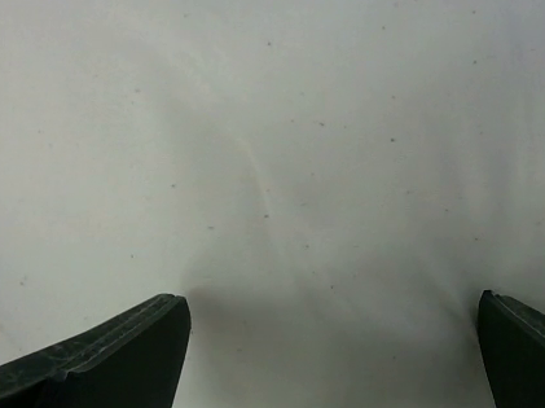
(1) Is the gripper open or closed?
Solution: The gripper is open.
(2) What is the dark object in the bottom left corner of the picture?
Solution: A gripper finger
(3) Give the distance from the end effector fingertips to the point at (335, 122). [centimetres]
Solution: 5.1
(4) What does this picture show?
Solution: Two dark gripper fingers reach in from the lower corners in front of a pale, speckled surface with soft shadows and faint creases.
